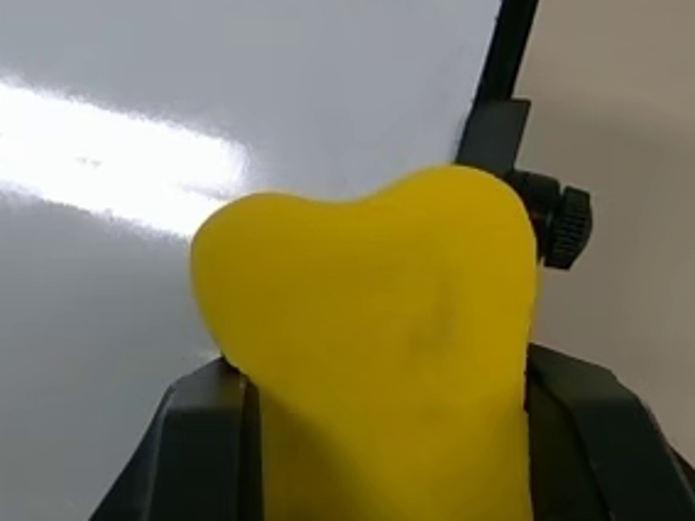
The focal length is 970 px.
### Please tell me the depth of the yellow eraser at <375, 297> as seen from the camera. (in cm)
Depth: 9.1 centimeters.

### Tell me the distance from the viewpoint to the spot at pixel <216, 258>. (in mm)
The depth is 92 millimeters.

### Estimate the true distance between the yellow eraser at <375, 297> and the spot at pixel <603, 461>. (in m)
Roughly 0.026 meters in a straight line.

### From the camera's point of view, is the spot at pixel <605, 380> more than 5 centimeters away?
yes

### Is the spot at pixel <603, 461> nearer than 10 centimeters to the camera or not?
yes

